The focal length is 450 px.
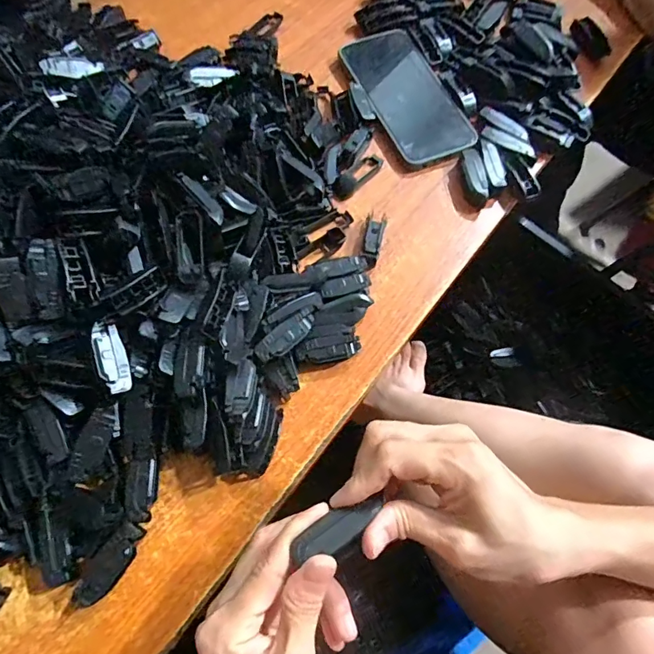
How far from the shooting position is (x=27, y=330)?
273mm

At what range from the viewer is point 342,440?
0.552 m

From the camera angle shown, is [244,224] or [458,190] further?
[458,190]

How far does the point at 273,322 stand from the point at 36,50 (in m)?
0.343

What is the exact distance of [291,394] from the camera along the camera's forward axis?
0.328 meters

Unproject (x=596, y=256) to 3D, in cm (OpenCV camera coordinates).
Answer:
(66.2, -17.3, 110.0)

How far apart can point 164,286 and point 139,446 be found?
0.351ft

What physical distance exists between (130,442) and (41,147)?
202mm

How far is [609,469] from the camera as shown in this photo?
329 millimetres

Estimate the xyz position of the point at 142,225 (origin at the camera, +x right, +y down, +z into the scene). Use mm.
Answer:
(-127, -70, 308)

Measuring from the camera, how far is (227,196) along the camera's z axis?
34.1 cm

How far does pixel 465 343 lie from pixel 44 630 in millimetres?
671

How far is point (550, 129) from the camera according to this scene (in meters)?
0.415

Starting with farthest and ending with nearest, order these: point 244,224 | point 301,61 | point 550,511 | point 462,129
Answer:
point 301,61 → point 462,129 → point 244,224 → point 550,511

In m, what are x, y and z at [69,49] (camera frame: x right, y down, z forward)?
(-0.236, -0.255, 0.411)

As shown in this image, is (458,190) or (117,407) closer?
(117,407)

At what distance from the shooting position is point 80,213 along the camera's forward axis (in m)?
0.292

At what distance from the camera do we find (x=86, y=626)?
26.8cm

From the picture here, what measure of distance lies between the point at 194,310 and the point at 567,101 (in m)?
0.399

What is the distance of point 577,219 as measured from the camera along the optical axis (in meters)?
1.077

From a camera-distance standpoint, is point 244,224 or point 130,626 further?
point 244,224

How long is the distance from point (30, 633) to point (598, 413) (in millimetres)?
790

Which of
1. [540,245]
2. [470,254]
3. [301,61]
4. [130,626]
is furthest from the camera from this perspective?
[540,245]
